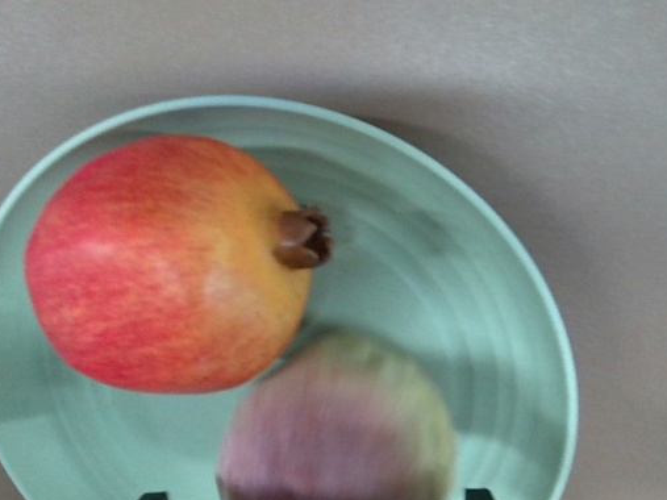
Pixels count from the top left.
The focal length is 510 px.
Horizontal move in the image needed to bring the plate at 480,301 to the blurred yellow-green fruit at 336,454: left.
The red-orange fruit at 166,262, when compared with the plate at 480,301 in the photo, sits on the left.
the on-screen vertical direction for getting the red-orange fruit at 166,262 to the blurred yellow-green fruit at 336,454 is down
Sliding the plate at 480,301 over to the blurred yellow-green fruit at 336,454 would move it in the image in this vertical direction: down.
